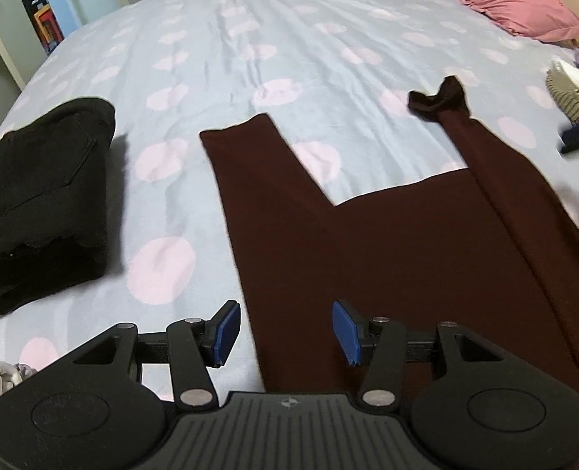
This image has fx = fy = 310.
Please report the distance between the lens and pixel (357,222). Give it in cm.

It's about 27.8 cm away.

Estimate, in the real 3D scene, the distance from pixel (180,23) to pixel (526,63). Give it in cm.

I'd say 86.3 cm.

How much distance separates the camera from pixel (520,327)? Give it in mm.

The camera is 214 mm from pixel (520,327).

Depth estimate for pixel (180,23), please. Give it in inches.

About 25.0 in.

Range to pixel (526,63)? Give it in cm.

That's 47.5 cm.

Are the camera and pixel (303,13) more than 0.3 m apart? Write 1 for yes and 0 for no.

1

